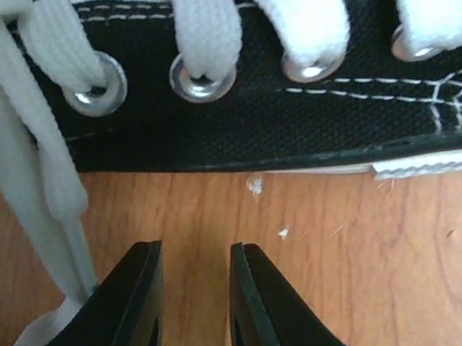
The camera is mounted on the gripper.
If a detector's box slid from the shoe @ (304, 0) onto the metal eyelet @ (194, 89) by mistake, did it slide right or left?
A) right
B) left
B
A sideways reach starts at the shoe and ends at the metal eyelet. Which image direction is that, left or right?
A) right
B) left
B
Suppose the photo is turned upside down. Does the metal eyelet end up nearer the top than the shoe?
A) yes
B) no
A
